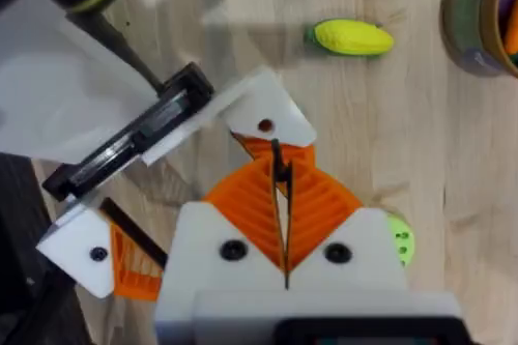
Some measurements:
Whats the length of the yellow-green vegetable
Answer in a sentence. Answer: It's about 87 mm long.
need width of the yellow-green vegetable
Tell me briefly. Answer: 33 mm, roughly.
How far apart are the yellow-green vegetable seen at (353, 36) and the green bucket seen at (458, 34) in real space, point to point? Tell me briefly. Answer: Around 106 mm, point to point.
